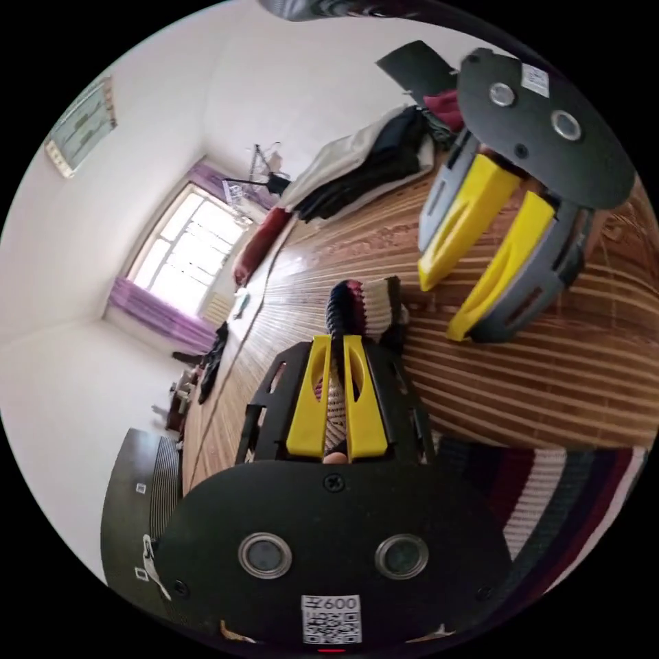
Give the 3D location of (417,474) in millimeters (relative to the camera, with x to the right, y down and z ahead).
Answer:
(27, 43, 47)

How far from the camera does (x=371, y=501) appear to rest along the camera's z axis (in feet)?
0.136

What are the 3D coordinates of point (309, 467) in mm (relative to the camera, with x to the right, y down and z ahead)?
(-7, 40, 50)

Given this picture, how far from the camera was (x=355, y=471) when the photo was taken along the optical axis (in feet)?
0.163

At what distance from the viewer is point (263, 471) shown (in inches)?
1.89

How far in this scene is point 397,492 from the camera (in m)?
0.043

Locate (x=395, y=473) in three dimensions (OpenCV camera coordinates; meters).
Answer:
(0.019, 0.042, 0.048)

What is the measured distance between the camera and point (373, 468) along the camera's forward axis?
0.050m

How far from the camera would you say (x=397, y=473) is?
1.89 inches

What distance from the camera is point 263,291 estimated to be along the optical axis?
2.801 feet

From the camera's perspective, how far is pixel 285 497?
0.138 feet

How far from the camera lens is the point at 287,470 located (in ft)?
0.161
